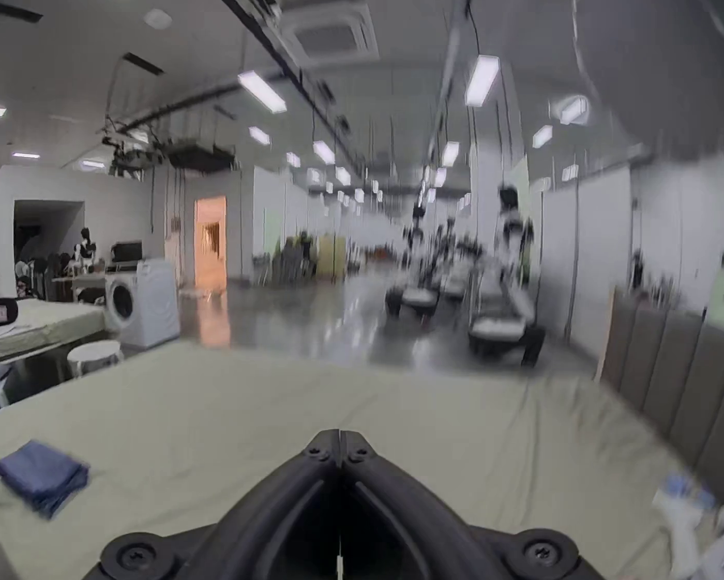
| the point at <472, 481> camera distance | 0.5 meters |
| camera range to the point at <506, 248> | 2.4 meters |
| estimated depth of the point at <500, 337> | 2.4 meters |
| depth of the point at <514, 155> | 5.4 meters |
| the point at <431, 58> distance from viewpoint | 5.1 meters |
